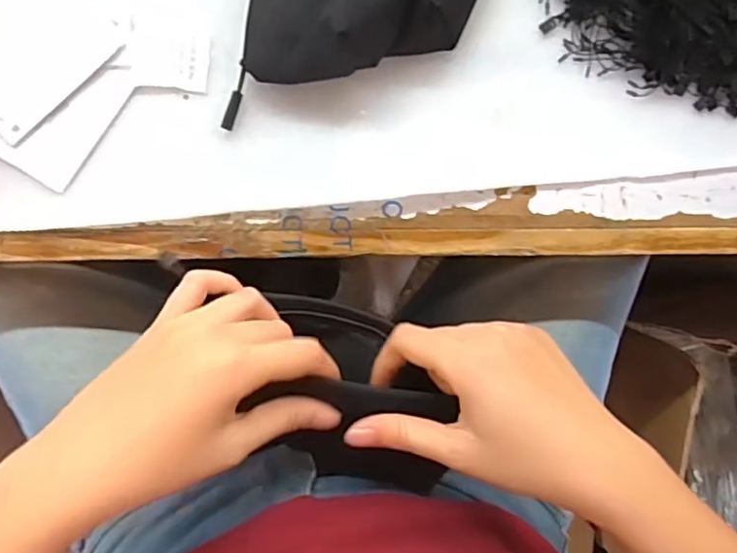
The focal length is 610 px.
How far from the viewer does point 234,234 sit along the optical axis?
385 mm

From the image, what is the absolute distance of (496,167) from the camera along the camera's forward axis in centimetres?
38.4

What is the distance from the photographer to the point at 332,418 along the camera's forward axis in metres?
0.328

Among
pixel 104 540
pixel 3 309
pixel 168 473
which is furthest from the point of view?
pixel 3 309

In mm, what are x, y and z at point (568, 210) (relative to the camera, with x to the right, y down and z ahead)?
(131, -44, 390)

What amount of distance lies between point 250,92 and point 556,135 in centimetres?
19.5

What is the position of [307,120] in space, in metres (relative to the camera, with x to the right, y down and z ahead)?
(-0.037, -0.096, 0.372)

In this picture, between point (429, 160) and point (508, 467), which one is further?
point (429, 160)

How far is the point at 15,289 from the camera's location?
456mm

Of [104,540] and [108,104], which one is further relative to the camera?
[104,540]

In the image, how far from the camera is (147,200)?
0.377 meters

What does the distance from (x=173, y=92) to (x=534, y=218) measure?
237 millimetres

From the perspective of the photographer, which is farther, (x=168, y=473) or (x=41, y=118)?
(x=41, y=118)

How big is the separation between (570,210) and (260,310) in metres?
0.207

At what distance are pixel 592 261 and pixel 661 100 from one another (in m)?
0.139

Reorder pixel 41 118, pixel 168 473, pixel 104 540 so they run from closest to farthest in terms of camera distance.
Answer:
1. pixel 168 473
2. pixel 41 118
3. pixel 104 540

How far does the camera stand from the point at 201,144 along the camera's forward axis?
0.374 meters

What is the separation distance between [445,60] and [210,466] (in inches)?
10.46

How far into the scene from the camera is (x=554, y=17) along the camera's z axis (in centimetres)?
37.3

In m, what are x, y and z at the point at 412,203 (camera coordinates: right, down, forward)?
(0.029, -0.047, 0.387)

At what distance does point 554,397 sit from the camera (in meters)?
0.293

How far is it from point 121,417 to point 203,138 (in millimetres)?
176

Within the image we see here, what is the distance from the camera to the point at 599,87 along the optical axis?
38.0 cm
